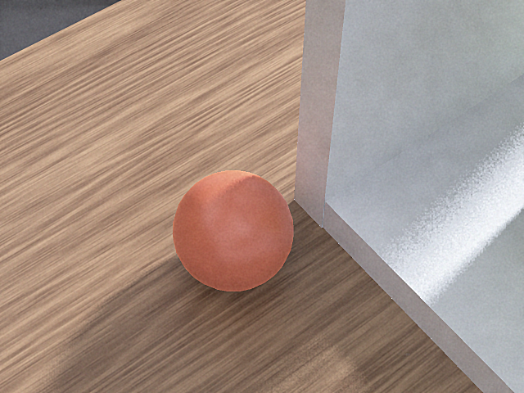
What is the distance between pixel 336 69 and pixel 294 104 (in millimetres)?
99

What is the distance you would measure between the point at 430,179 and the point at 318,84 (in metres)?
0.067

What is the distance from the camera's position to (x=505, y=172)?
1.085ft

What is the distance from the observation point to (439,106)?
0.330 metres

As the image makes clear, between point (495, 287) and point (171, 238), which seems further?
point (171, 238)

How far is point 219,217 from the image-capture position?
0.291 m

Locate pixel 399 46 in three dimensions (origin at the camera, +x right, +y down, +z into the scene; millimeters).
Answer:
(41, -45, 283)

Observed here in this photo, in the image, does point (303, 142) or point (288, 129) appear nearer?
point (303, 142)

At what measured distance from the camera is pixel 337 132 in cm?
29.5

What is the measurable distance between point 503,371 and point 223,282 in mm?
90

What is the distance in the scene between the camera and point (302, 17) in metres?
0.398

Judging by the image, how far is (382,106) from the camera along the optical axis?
0.302 metres

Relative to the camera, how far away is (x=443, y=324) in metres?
0.298

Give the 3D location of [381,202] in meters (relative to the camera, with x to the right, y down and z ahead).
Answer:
(0.041, 0.002, 0.323)

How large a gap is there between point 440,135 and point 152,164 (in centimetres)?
10.6

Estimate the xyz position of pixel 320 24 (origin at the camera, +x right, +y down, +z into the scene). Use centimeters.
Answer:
(1.6, -4.8, 26.5)

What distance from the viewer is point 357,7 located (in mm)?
254

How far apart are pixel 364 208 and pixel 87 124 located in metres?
0.115

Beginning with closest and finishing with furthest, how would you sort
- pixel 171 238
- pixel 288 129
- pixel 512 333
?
pixel 512 333
pixel 171 238
pixel 288 129

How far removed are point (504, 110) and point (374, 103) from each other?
74 millimetres

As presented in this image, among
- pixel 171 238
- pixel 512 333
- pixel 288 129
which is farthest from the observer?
pixel 288 129

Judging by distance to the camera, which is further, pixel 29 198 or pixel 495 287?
pixel 29 198

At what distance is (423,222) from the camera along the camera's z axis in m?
0.318
